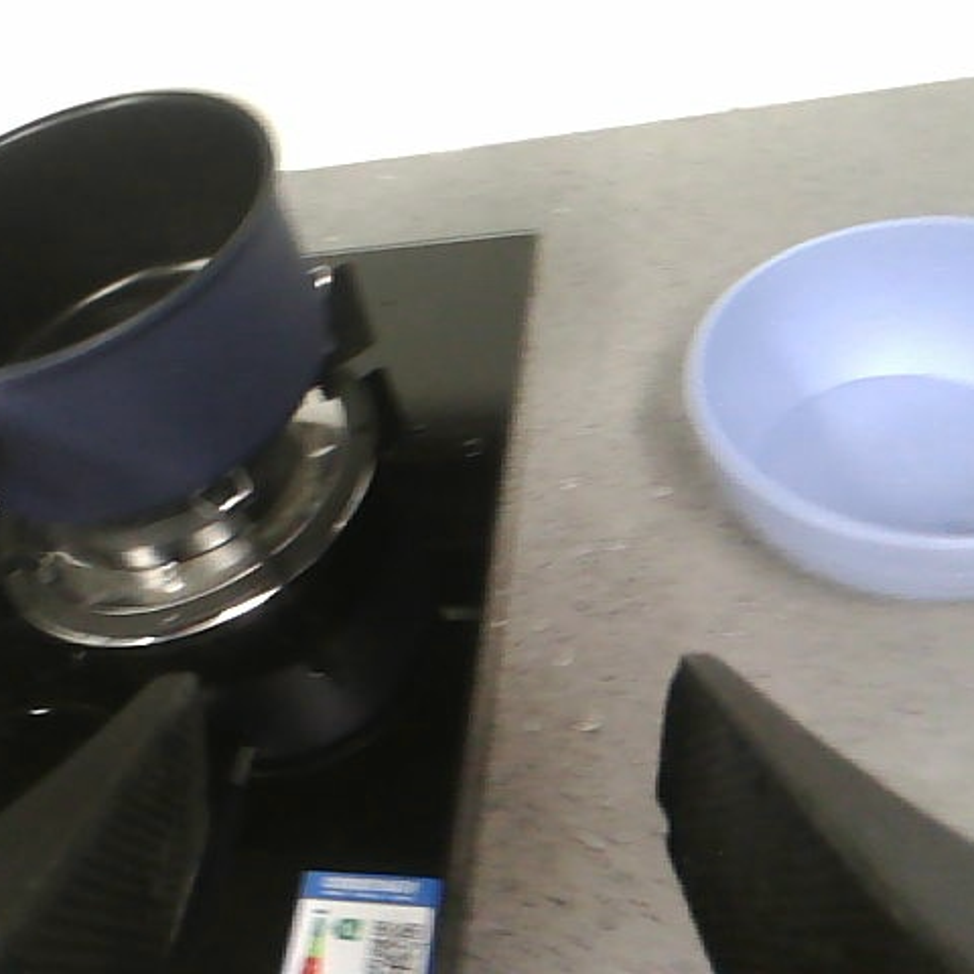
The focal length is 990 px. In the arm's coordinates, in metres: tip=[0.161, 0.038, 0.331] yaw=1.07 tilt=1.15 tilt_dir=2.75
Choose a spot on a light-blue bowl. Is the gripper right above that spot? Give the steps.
Light-blue bowl: at (887, 406)
Spot straight below the gripper: below the picture
Gap right in the picture ~ 0.137 m
Gap up in the picture ~ 0.228 m
Picture right, in the arm's axes = (cos(yaw), sin(yaw)) = (cos(1.07), sin(1.07)) = (0.480, 0.877)
Picture up, in the arm's axes = (-sin(yaw), cos(yaw)) = (-0.877, 0.480)
Move = gap right * picture right + gap up * picture up = 0.137 * (0.480, 0.877) + 0.228 * (-0.877, 0.480) = (-0.134, 0.230) m
New position = tip + move = (0.161, 0.038) + (-0.134, 0.230) = (0.027, 0.268) m
Distance to move = sqrt((-0.134)**2 + 0.230**2) = 0.266 m
Lined up (within 0.02 m)? 0.266 >= 0.02, so no
